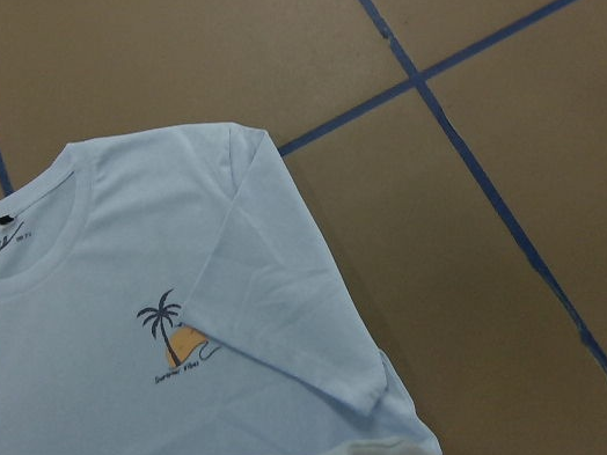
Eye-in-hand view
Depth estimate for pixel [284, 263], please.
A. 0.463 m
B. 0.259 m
A
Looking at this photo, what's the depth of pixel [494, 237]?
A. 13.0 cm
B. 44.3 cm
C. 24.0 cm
B
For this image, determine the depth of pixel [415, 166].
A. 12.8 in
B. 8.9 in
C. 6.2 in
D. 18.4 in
D
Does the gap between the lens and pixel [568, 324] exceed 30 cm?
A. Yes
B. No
A
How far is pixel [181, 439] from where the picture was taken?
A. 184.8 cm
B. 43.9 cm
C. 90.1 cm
B
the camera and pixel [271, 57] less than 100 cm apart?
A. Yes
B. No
A
